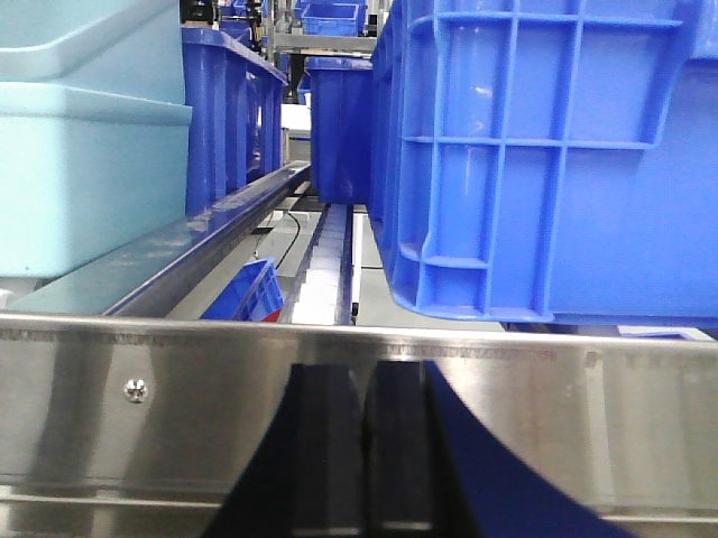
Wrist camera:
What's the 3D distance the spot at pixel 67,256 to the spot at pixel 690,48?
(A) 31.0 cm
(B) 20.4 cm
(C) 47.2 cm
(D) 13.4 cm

(A)

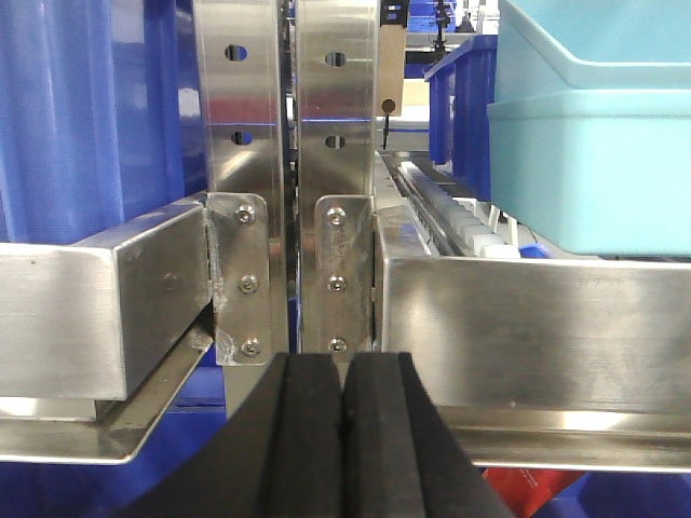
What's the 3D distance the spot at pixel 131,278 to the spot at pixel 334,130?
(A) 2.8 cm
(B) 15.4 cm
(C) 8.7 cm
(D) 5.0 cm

(B)

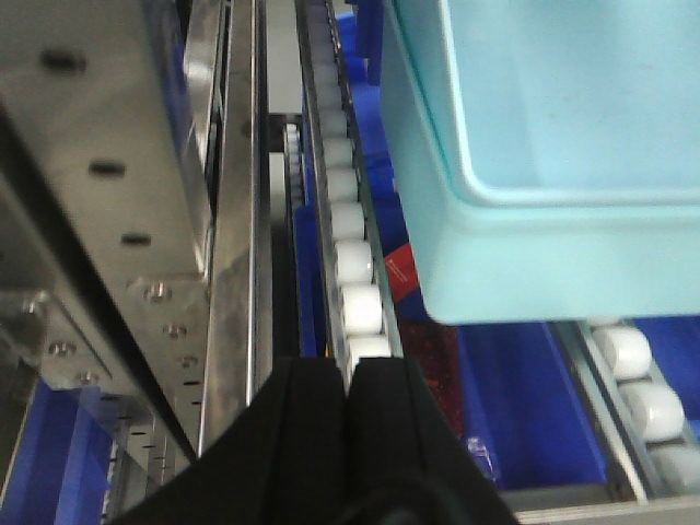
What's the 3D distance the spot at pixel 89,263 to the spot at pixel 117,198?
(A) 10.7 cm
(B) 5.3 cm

(B)

